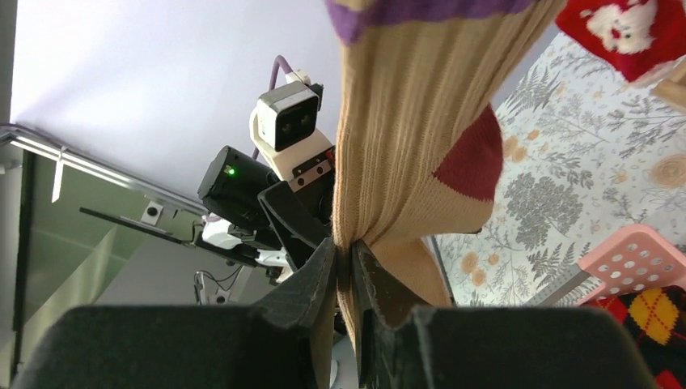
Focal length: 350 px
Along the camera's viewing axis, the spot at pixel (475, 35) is 97 mm out.
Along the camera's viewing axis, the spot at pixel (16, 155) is 2402 mm out.
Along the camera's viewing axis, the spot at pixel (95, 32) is 691 mm out.
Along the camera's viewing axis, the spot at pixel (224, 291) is 896 mm out.
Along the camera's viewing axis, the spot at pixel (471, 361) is 30 mm out.
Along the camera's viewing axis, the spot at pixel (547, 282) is 447 mm out.
